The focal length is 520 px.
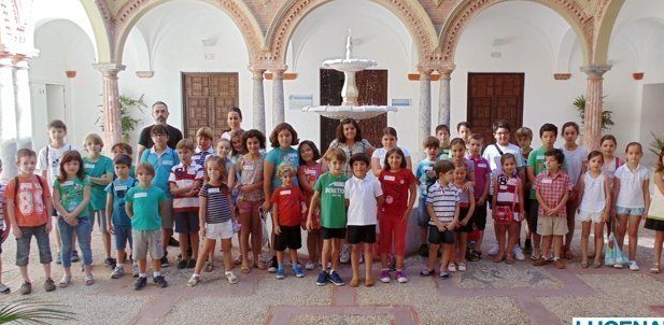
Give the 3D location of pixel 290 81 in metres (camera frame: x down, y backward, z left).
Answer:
(-2.28, -14.50, 1.17)

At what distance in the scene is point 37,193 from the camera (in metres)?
4.70

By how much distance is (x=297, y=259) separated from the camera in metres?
5.25

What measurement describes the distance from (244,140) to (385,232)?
1.72 meters

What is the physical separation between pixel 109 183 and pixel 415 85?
10.6 metres

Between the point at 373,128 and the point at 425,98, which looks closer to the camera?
the point at 425,98

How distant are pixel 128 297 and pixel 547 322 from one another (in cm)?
352

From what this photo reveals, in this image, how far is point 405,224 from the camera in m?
4.94

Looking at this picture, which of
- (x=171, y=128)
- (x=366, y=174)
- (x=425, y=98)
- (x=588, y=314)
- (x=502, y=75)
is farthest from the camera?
(x=502, y=75)

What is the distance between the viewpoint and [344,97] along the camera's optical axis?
25.5 feet

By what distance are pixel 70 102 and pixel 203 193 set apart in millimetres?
12177

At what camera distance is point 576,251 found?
599cm

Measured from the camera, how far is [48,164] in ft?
17.8

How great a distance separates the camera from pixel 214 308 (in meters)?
4.29

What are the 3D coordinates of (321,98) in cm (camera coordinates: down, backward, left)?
(-181, -1461, 30)

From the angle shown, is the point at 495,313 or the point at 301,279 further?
the point at 301,279

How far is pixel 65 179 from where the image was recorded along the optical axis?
4909 millimetres

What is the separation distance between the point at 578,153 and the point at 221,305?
13.1 feet

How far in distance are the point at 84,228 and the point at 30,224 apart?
47 cm

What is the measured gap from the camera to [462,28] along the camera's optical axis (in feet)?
35.3

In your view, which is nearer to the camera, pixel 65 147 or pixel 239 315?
pixel 239 315

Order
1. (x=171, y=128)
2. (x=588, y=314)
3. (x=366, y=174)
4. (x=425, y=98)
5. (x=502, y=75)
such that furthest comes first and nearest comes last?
(x=502, y=75)
(x=425, y=98)
(x=171, y=128)
(x=366, y=174)
(x=588, y=314)

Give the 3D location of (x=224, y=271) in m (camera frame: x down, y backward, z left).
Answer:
(1.12, -5.29, 1.10)
